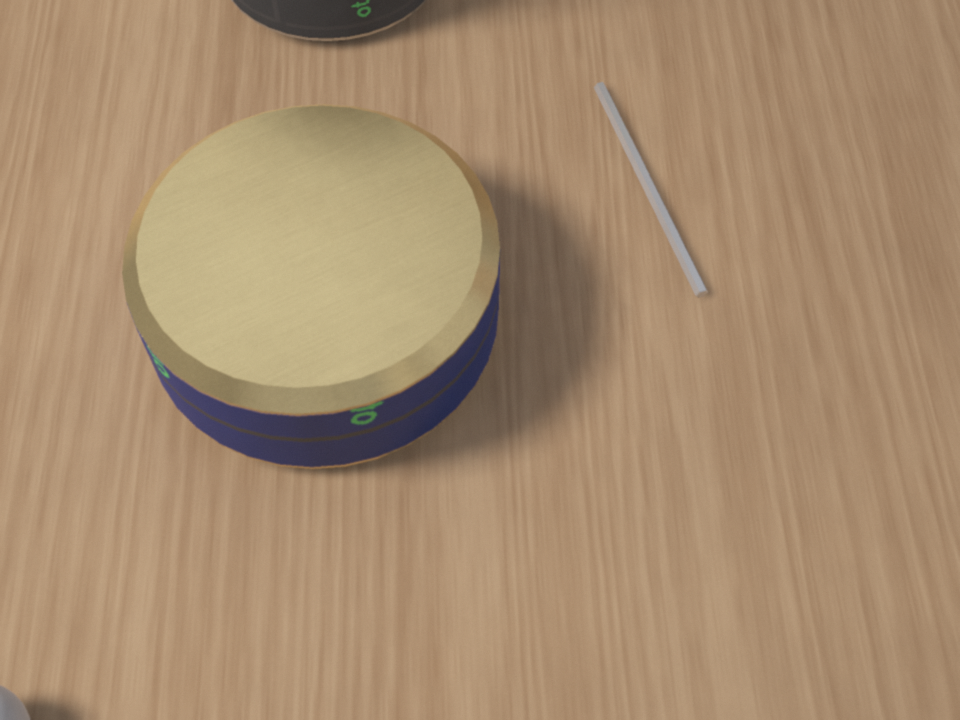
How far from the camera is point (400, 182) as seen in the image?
284 millimetres

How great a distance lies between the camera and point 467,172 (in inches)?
11.33

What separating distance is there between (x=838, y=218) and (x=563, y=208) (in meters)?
0.072

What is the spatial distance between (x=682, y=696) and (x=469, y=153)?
153mm

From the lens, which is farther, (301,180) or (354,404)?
(301,180)

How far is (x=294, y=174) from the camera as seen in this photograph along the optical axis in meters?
0.285

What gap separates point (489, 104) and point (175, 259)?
0.109m

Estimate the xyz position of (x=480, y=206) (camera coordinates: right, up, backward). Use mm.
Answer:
(0, 35, -282)

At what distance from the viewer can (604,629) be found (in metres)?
0.267

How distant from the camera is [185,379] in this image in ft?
0.861

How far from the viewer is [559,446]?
11.39 inches

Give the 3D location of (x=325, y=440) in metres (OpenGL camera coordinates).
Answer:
(-0.034, -0.018, -0.270)

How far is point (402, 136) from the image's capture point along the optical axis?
291 mm

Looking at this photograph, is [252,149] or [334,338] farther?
[252,149]

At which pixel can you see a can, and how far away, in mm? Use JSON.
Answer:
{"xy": [316, 284], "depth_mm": 270}

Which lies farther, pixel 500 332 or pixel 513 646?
pixel 500 332

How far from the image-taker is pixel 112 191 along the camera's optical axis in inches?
12.86

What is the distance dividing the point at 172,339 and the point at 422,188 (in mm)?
66
